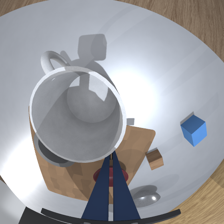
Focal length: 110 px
**Tell me the distance from the camera to the mug at x=76, y=111. A rough figure will do.**
Roughly 18 cm

**What's the length of the vector from the mug at x=76, y=111 to the cube at x=155, y=159? A rough figure will do.**
Roughly 18 cm

**ok so the cube at x=155, y=159 and the bowl at x=146, y=199, which one is further away from the camera in this shot**
The bowl

**Say how far the point at x=15, y=174 is from the bowl at x=146, y=199. A rough figure will do.**
Roughly 55 cm

**At what distance from the camera does the point at x=68, y=185 appear? A rough figure will do.**
Roughly 26 cm

